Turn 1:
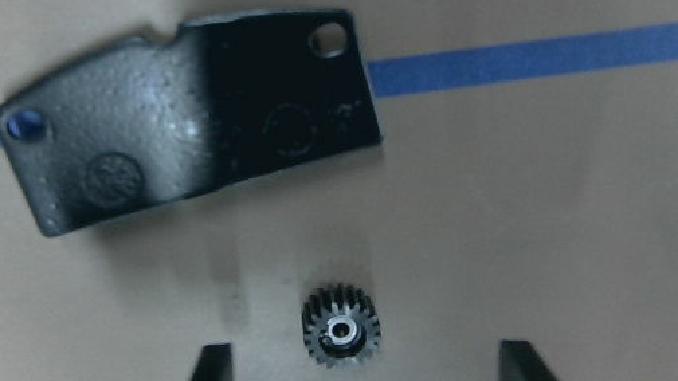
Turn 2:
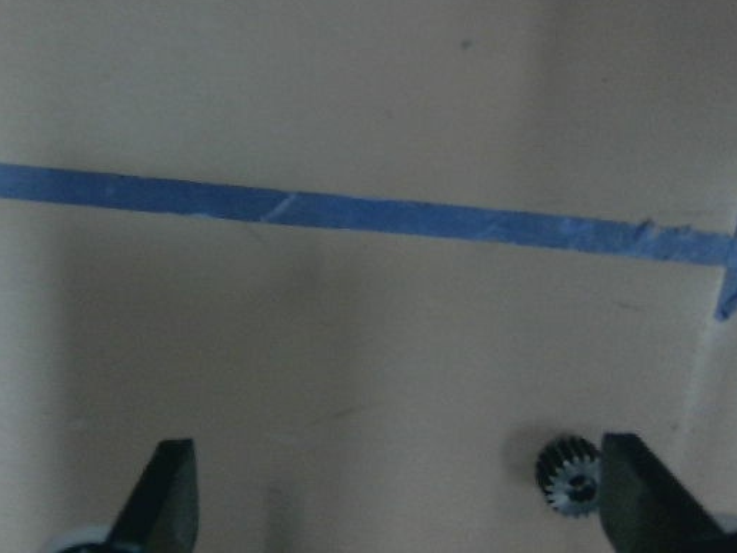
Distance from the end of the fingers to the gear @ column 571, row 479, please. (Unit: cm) 7.3
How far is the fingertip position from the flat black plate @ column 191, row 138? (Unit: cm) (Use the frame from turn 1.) 7.5
